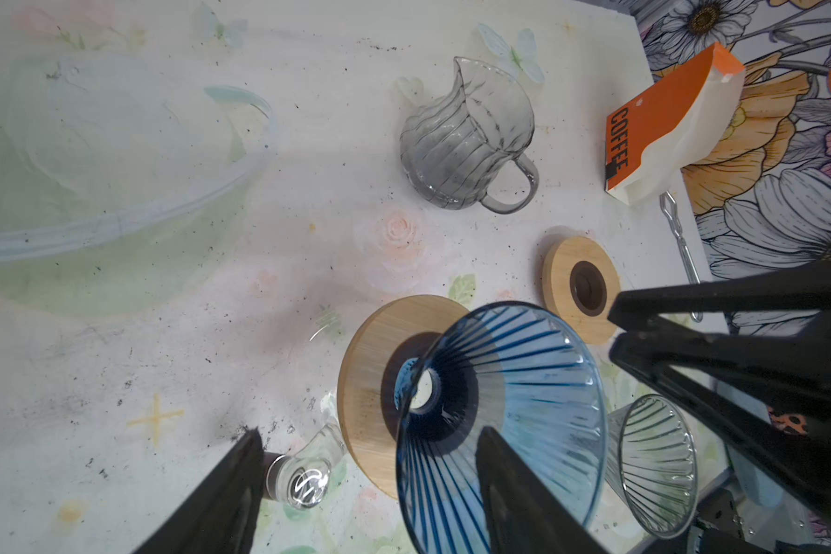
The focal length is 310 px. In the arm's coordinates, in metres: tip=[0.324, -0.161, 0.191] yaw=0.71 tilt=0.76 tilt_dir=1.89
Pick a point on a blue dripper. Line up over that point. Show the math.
Blue dripper: pixel (516, 387)
Where the gripper would land: (293, 384)
Error right in the image ≈ 0.086 m
Error up in the image ≈ 0.011 m
Image right, in the arm's axes = (cos(yaw), sin(yaw)) = (cos(0.71), sin(0.71)) = (0.758, 0.652)
Image up, in the arm's axes = (-sin(yaw), cos(yaw)) = (-0.652, 0.758)
Move = error right × image right + error up × image up = 0.086 × (0.758, 0.652) + 0.011 × (-0.652, 0.758) = (0.058, 0.064) m
Target = tip + move = (0.324, -0.161) + (0.058, 0.064) = (0.382, -0.097) m
Length of the move = √(0.058² + 0.064²) = 0.086 m
Lined up already (within 0.02 m)? 0.086 ≥ 0.02, so no
